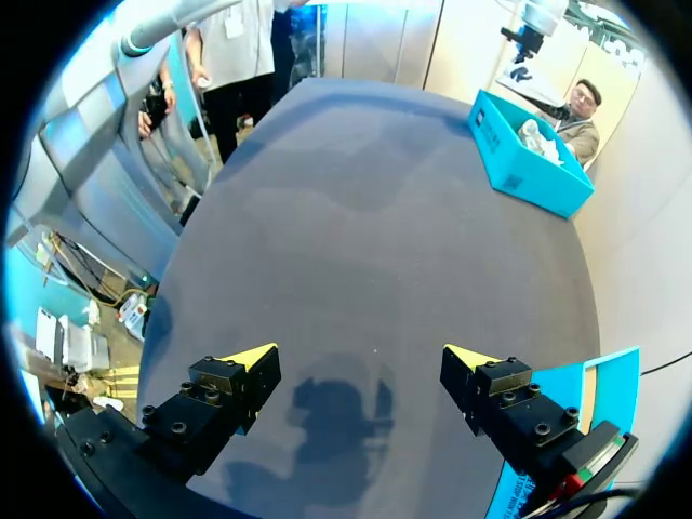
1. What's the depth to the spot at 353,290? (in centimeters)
approx. 32.8 centimeters
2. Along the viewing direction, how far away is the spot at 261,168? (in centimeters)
approx. 43.2 centimeters
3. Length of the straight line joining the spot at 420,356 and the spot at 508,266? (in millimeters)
approx. 244 millimeters
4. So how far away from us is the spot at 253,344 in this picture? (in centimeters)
approx. 28.1 centimeters
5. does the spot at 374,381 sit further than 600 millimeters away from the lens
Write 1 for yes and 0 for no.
0
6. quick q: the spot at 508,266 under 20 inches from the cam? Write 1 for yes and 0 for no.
1
